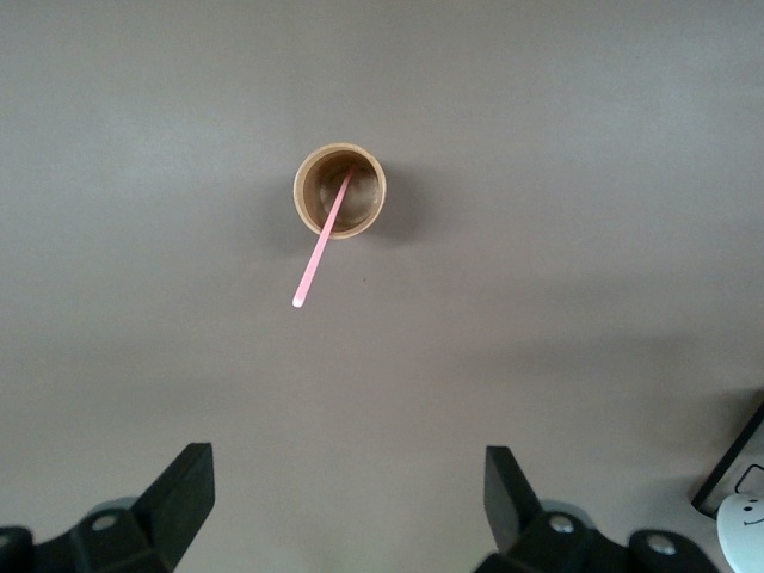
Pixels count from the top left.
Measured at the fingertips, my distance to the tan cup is 0.391 m.
